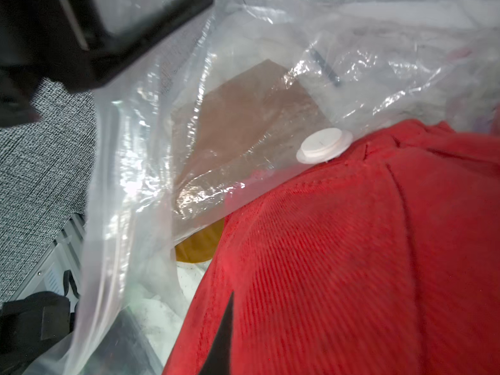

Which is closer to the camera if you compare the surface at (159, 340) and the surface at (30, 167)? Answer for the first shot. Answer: surface at (159, 340)
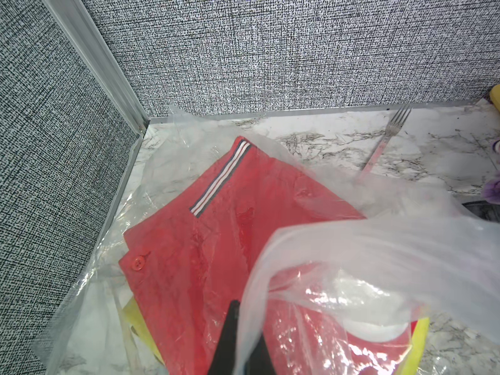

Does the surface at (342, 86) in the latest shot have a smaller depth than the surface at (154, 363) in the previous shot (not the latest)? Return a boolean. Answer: False
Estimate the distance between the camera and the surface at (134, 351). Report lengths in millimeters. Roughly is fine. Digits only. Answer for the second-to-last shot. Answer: 349
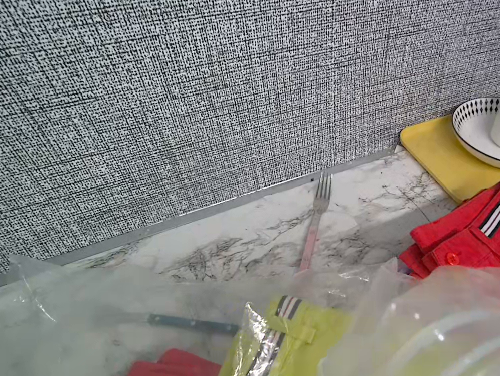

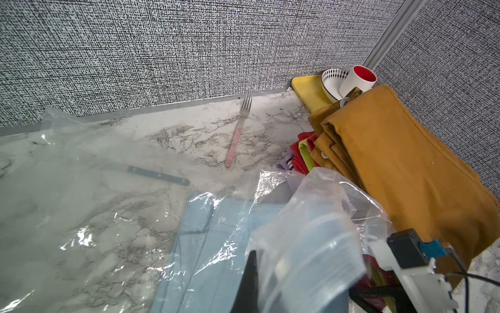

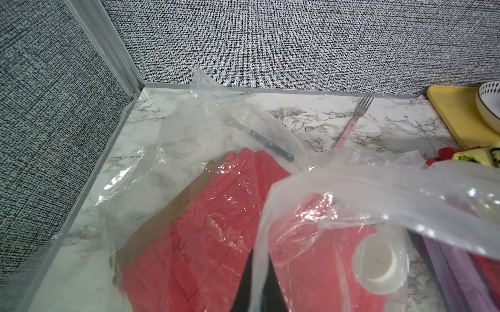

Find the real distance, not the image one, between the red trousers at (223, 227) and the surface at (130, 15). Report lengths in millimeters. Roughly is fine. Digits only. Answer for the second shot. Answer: 429
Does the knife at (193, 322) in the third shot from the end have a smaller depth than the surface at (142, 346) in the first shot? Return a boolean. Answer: False
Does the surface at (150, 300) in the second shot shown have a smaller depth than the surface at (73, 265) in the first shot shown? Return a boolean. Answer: True
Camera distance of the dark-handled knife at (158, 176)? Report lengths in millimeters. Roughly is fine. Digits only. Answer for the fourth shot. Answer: 335
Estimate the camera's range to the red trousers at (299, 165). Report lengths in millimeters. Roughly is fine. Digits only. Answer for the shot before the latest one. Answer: 334
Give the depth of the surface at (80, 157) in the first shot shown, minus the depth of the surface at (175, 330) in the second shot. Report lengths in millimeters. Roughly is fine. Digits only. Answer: 339
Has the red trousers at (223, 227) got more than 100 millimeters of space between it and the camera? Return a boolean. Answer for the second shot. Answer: True
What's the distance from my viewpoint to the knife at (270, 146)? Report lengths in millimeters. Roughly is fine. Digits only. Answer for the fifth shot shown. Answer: 372
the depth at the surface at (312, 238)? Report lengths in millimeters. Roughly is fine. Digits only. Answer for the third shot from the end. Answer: 482
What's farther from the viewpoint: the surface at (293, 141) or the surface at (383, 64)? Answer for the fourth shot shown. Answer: surface at (383, 64)
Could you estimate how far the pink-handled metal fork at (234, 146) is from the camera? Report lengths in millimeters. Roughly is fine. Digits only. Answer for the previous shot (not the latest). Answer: 408
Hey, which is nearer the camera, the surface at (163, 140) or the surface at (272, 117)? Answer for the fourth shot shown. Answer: surface at (163, 140)
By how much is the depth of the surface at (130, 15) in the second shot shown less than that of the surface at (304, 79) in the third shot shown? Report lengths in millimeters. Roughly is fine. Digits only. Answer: 144
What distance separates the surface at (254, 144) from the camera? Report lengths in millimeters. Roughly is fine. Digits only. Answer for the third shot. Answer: 563
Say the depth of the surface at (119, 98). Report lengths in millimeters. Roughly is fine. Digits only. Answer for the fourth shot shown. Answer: 397
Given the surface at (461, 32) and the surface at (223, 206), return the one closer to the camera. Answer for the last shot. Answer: surface at (223, 206)
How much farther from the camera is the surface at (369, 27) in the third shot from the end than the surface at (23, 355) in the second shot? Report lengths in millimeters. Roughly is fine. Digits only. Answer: 231
